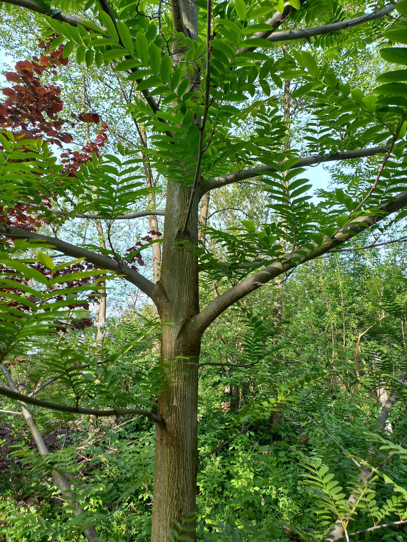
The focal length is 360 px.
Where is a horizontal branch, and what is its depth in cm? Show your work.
Location: (299, 164)
Opposite edges: (202, 184), (387, 146)
Size in the image = sqrt((387 - 202)^2 + (184 - 146)^2) = 189 px
Actual size ≈ 82.7 cm
Depth = focal length * actual size / size in the image = 360 * 82.7 / 189 = 157.5 cm
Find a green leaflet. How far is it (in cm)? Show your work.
Location: (142, 48)
Opposite edges: (139, 32), (145, 65)
Size in the image = sqrt((145 - 139)^2 + (65 - 32)^2) = 34 px
Actual size ≈ 8.7 cm
Depth = focal length * actual size / size in the image = 360 * 8.7 / 34 = 92.1 cm
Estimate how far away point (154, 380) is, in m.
1.186
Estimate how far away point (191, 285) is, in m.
1.526
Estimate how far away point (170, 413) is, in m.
1.361
